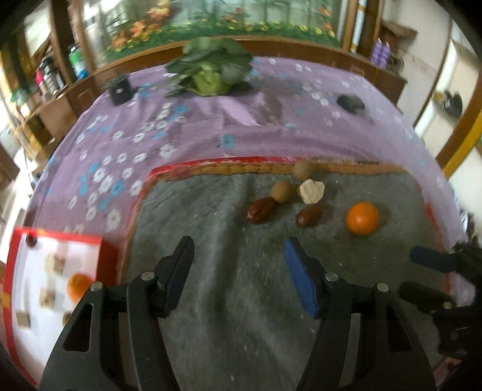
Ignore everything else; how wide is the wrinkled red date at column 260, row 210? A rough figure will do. roughly 2 centimetres
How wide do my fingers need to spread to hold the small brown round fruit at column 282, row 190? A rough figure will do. roughly 2 centimetres
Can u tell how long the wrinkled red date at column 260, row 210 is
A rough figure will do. roughly 3 centimetres
